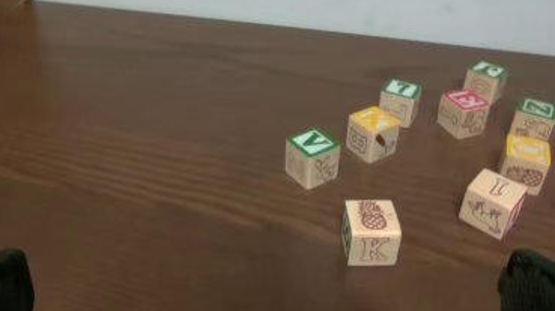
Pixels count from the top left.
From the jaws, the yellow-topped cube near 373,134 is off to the right as seen in the photo.
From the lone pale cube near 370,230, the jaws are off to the left as seen in the photo.
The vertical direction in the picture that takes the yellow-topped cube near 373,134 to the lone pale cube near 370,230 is down.
